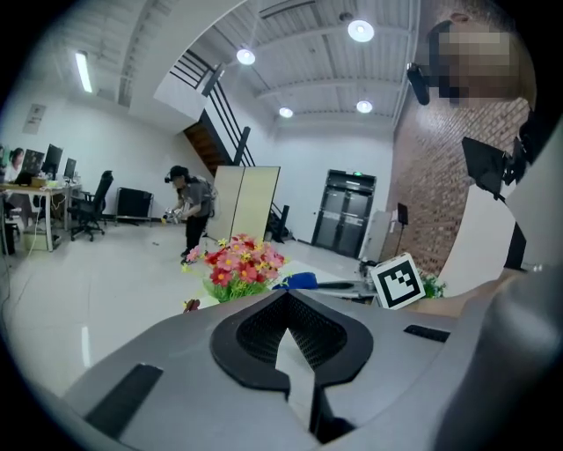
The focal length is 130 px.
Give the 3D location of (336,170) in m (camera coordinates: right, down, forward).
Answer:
(2.030, -2.127, 4.888)

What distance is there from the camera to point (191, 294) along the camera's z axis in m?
1.124

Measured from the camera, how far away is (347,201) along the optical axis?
484.3 cm

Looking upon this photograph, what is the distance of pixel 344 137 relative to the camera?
4.684 metres

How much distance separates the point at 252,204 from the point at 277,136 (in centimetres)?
521.6

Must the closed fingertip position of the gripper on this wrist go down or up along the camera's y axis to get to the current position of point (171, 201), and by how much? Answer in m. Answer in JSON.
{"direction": "up", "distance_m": 0.696}

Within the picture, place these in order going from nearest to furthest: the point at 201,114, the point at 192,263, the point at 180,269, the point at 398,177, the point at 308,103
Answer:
the point at 180,269, the point at 192,263, the point at 201,114, the point at 398,177, the point at 308,103

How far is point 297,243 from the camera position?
5.074 metres

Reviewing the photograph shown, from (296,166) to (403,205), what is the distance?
14.584 ft

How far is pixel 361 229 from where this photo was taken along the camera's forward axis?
456.9 cm

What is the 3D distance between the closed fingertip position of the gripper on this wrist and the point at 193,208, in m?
1.854

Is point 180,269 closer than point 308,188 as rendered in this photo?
Yes

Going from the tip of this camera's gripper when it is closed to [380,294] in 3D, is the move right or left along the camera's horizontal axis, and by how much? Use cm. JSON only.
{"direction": "right", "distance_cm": 12.4}

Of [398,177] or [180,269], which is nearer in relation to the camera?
[180,269]

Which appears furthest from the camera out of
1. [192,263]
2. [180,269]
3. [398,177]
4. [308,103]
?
[308,103]

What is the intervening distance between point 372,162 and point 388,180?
2.949ft

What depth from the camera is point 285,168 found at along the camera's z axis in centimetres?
573.0

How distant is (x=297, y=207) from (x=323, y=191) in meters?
1.226

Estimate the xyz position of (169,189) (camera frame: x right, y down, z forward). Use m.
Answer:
(-3.207, -0.948, 2.946)

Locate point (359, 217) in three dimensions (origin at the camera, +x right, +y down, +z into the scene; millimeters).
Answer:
(2786, -260, 4636)

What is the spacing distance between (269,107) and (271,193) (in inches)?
225.83

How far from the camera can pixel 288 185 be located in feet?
18.606

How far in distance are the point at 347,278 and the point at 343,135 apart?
17.769 feet

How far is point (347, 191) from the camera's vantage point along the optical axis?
15.862 feet

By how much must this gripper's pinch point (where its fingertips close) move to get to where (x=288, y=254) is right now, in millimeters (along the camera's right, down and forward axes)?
(90, 734, 3317)

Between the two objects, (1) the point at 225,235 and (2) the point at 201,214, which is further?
(1) the point at 225,235

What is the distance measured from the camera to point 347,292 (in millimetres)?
187
